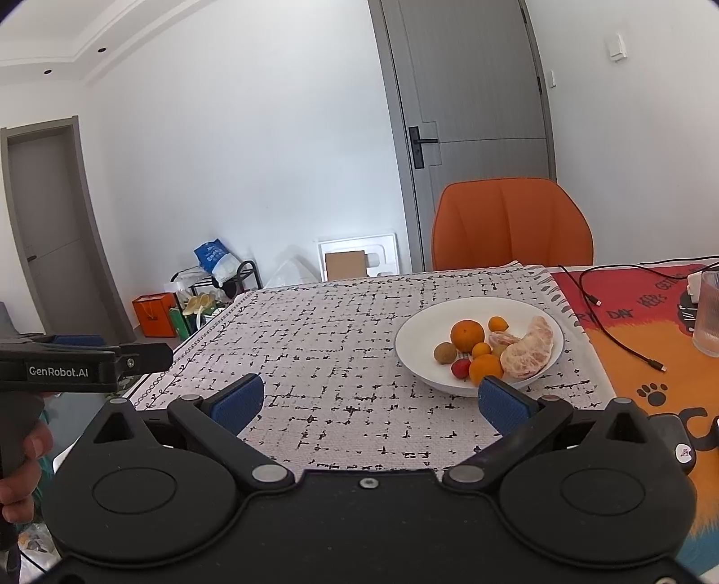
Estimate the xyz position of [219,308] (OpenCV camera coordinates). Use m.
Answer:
(-0.865, 0.064, 1.816)

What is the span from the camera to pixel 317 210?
184.9cm

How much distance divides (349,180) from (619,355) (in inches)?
64.50

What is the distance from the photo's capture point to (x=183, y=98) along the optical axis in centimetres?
165.3

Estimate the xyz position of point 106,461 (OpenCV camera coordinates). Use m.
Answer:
(-0.054, 0.034, 0.047)

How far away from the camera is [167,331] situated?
219.2cm

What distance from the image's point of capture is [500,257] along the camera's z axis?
2.834ft

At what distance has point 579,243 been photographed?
767mm

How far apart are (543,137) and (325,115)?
45.75 inches

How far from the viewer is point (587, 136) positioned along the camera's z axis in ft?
3.445

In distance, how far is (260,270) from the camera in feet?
6.779

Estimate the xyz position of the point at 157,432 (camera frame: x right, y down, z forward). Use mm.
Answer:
(-58, 37, 74)

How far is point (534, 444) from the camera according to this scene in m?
0.064

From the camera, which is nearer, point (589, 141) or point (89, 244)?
point (589, 141)

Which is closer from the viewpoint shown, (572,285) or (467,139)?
(572,285)

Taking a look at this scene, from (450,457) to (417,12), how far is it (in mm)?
1920

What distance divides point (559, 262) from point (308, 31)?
1.723 metres

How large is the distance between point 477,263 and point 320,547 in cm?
86.9

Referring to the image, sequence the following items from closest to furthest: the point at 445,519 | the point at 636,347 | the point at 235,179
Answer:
the point at 445,519 < the point at 636,347 < the point at 235,179

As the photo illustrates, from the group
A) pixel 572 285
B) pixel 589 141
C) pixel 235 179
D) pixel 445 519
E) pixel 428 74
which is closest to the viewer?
pixel 445 519

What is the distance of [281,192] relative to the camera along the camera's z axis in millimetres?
1842

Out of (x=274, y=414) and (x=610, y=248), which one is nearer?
(x=274, y=414)

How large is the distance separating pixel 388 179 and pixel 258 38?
1.190m
